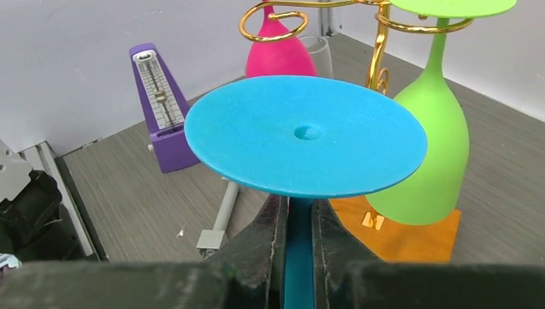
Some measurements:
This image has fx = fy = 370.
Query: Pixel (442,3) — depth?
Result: I'd estimate 20.4 centimeters.
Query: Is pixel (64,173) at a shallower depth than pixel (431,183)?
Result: No.
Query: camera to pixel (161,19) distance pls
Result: Pixel (161,19) sits about 78.8 centimeters away.
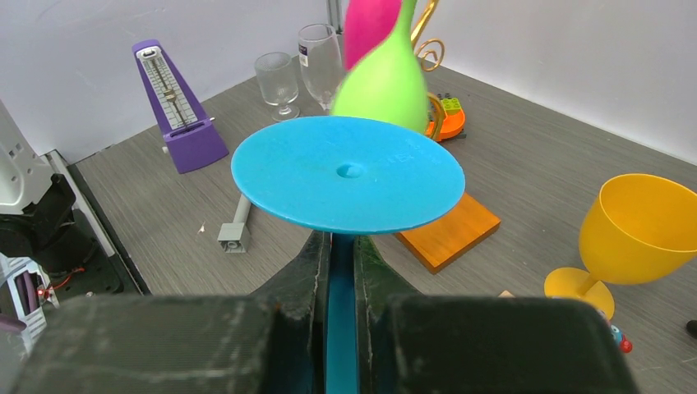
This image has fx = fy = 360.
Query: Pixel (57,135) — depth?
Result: I'd estimate 68.2 centimeters.
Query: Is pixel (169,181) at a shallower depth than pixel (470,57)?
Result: Yes.
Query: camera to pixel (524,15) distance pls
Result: Pixel (524,15) sits about 62.8 centimeters away.
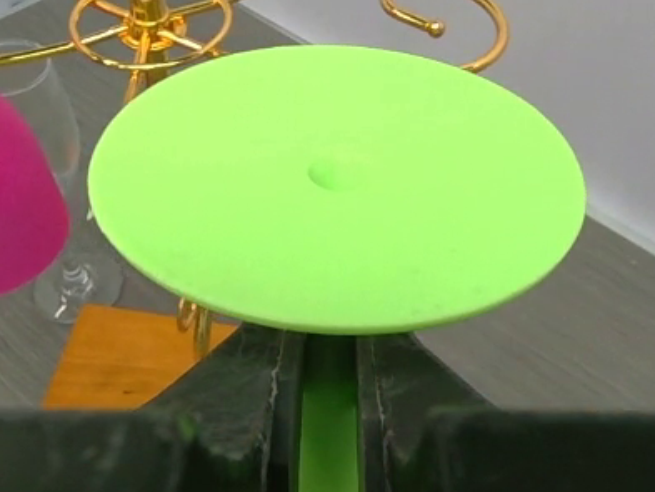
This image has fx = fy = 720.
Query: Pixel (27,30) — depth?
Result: I'd estimate 76.8 centimeters.
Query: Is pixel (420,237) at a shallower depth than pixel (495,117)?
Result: Yes.
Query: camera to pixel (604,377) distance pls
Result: Pixel (604,377) sits about 55.1 centimeters away.
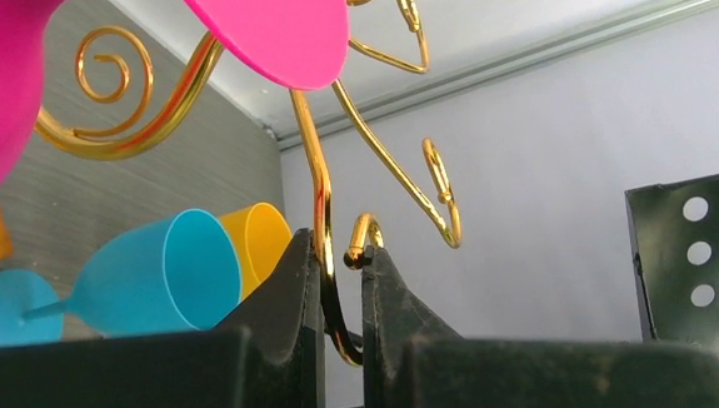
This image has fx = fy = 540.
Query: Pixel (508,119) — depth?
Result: I'd estimate 84.6 centimeters.
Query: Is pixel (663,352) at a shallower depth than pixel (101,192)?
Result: Yes.
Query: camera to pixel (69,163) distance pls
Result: Pixel (69,163) sits about 48.7 centimeters away.
